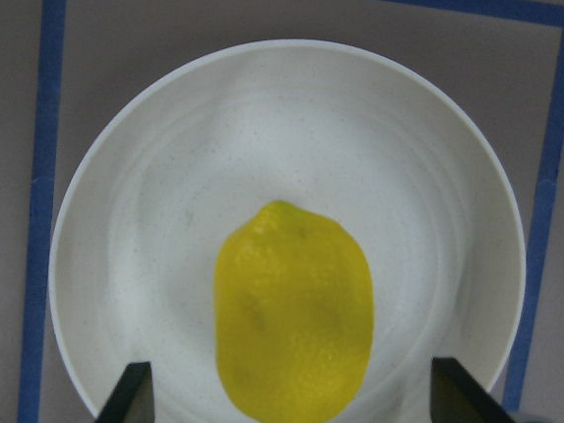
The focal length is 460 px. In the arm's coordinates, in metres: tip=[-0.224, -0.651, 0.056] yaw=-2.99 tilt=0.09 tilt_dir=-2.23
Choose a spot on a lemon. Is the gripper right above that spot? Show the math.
Lemon: at (293, 289)
Spot straight below the gripper: (288, 370)
Offset right in the image ≈ 0.001 m
Offset up in the image ≈ 0.030 m
Image right, in the arm's axes = (cos(yaw), sin(yaw)) = (cos(-2.99), sin(-2.99)) = (-0.989, -0.151)
Image up, in the arm's axes = (-sin(yaw), cos(yaw)) = (0.151, -0.989)
Move = offset right · image right + offset up · image up = 0.001 · (-0.989, -0.151) + 0.030 · (0.151, -0.989) = (0.004, -0.030) m
New position = tip + move = (-0.224, -0.651) + (0.004, -0.030) = (-0.220, -0.681) m
Distance to move = √(0.004² + (-0.030)²) = 0.030 m
Lined up (within 0.02 m)? 0.030 ≥ 0.02, so no
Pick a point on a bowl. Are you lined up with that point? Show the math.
Bowl: at (326, 127)
Spot straight below the gripper: (288, 370)
Offset right in the image ≈ 0.024 m
Offset up in the image ≈ 0.089 m
Image right, in the arm's axes = (cos(yaw), sin(yaw)) = (cos(-2.99), sin(-2.99)) = (-0.989, -0.151)
Image up, in the arm's axes = (-sin(yaw), cos(yaw)) = (0.151, -0.989)
Move = offset right · image right + offset up · image up = 0.024 · (-0.989, -0.151) + 0.089 · (0.151, -0.989) = (-0.010, -0.092) m
New position = tip + move = (-0.224, -0.651) + (-0.010, -0.092) = (-0.234, -0.743) m
Distance to move = √((-0.010)² + (-0.092)²) = 0.093 m
Lined up (within 0.02 m)? 0.093 ≥ 0.02, so no
